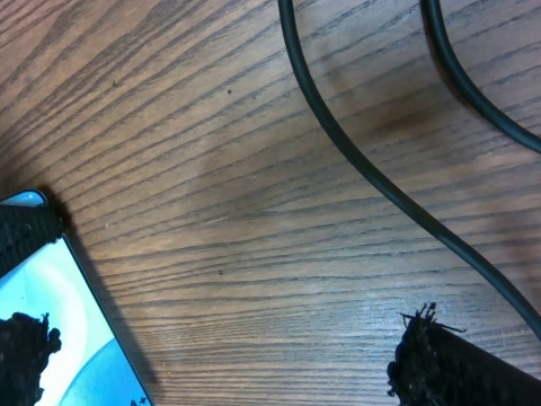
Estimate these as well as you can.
left or right to line up w/ the phone at column 88, row 377?
left
How far off is the phone at column 88, row 377 from whoever took this picture?
8 in
In the tool frame, what's the up-or-down component of the offset to the phone at column 88, row 377 from the tool axis?
down by 4 in
